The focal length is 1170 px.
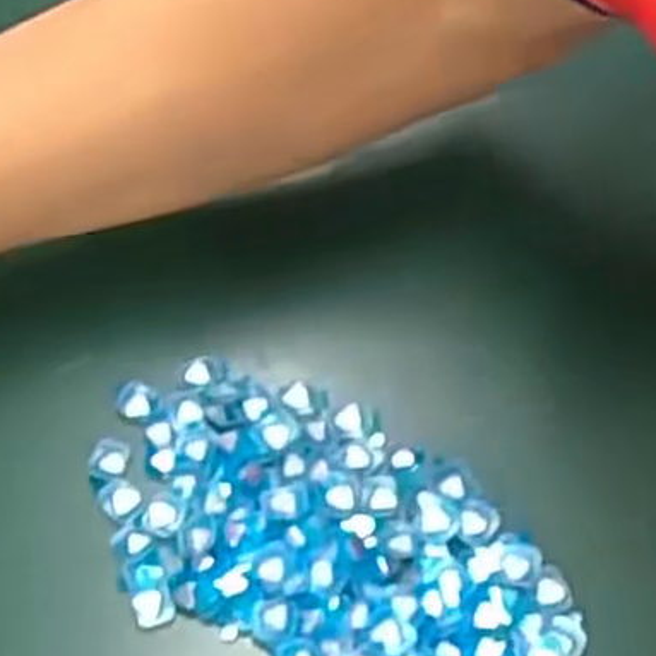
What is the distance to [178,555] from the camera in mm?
307

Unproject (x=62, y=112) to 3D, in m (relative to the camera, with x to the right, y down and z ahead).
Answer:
(-0.067, -0.054, 0.291)

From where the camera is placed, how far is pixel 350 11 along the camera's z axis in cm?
29.6

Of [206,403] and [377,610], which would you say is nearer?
[377,610]

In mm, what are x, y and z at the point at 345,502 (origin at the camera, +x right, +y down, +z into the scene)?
(4, 47, 316)

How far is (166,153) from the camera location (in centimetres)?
30.5

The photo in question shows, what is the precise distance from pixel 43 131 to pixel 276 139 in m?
0.061

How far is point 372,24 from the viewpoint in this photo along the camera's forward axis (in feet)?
0.981

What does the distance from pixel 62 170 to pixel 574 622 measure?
0.174 metres

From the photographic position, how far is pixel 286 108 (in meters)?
0.307

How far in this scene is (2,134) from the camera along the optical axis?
0.290m

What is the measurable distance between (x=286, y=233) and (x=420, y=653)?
5.81 inches

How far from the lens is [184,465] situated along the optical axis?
0.319 metres

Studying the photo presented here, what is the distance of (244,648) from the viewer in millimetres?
299

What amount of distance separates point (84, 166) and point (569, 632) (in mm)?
171

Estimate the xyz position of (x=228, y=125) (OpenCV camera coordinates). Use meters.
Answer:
(-0.026, -0.052, 0.305)

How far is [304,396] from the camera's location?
0.334 m

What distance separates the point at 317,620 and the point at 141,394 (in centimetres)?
8.4
